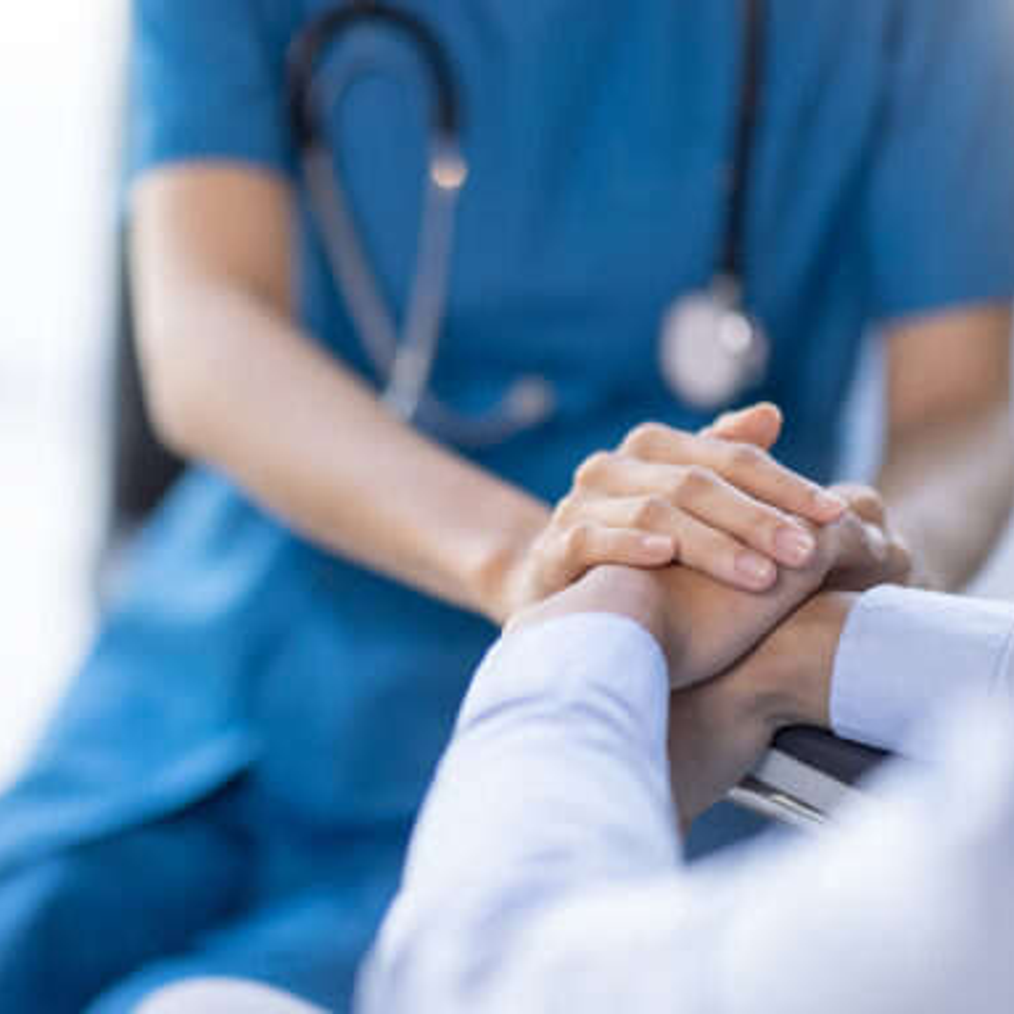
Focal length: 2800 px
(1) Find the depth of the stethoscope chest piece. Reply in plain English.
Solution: Somewhere near 1.36 m.
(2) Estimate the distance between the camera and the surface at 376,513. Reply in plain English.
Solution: Depth: 1.32 m.
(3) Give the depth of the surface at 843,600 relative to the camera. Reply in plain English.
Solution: Somewhere near 1.02 m.
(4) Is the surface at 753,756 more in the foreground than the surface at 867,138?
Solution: Yes
